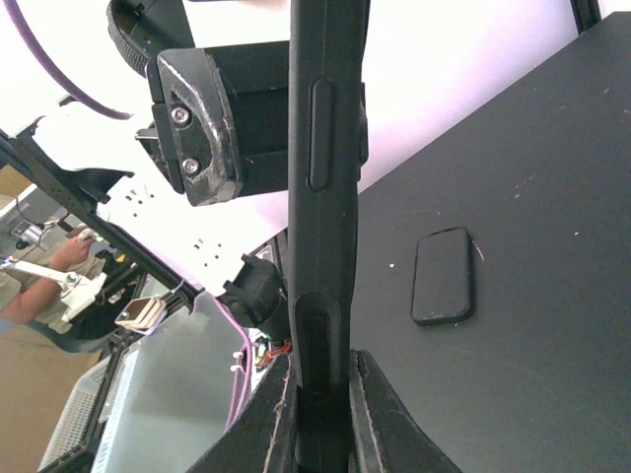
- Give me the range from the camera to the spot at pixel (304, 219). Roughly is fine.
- 0.07 m.
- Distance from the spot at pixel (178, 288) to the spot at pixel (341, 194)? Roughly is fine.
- 0.90 m.
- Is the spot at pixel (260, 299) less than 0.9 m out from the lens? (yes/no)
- Yes.
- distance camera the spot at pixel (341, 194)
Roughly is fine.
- 0.07 m.
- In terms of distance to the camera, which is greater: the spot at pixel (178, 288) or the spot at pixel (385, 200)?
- The spot at pixel (178, 288).
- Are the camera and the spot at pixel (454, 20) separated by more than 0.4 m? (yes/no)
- Yes.
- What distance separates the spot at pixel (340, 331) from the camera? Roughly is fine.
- 0.08 m.
